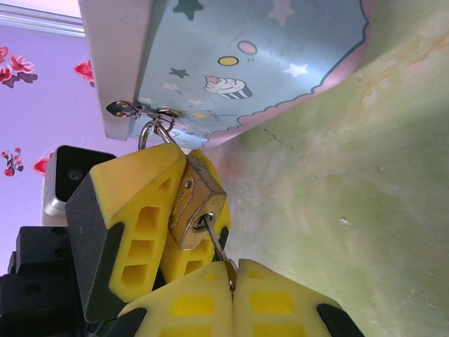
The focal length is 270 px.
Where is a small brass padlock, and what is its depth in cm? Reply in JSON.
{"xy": [198, 203], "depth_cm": 10.2}
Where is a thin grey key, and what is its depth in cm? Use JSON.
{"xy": [216, 242], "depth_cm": 11.3}
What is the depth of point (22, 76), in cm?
67.7
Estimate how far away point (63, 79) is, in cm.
70.9
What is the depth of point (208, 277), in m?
0.079
